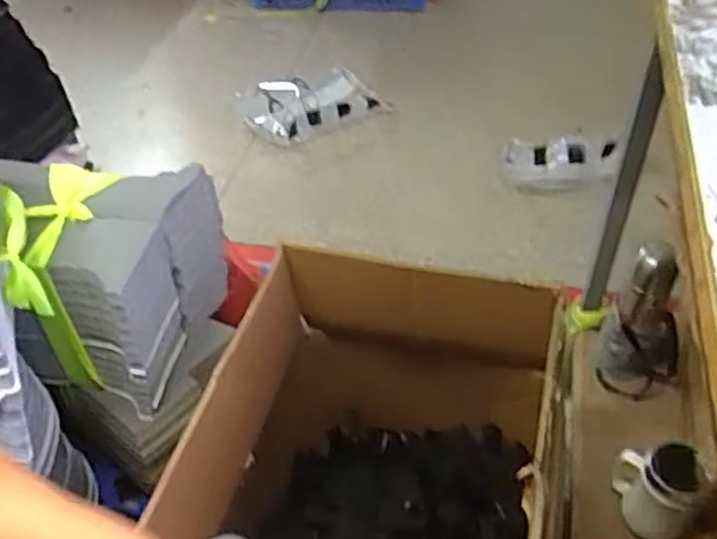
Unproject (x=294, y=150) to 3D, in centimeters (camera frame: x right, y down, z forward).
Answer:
(-16.6, -30.8, 177.6)

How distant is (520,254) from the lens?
5.343 feet

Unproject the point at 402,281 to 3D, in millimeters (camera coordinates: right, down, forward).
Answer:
(52, 14, 802)

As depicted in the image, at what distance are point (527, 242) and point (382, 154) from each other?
446 millimetres

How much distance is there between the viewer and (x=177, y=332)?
0.922 metres

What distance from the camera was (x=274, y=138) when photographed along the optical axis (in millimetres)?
1771

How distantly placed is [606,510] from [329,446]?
0.439 meters

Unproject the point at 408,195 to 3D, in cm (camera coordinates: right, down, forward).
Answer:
(12.7, -18.8, 173.1)

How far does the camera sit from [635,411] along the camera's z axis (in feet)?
3.302

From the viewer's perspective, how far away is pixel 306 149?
1.794m

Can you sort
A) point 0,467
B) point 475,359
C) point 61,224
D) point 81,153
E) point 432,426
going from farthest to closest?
point 81,153 → point 432,426 → point 475,359 → point 61,224 → point 0,467

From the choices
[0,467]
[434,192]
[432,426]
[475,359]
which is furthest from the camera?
[434,192]

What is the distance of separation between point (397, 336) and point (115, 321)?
362 millimetres

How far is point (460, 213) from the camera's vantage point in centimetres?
170.4

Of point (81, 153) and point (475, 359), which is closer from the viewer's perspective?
point (475, 359)

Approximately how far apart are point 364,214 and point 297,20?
0.953 metres

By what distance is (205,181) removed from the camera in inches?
35.04

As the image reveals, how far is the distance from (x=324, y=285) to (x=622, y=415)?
0.499 m

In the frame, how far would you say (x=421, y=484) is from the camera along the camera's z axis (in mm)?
854

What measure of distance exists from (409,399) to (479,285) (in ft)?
1.114

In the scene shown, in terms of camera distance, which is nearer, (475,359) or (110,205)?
(110,205)

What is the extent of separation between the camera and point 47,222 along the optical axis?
0.817 metres

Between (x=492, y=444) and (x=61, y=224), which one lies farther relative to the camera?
(x=492, y=444)
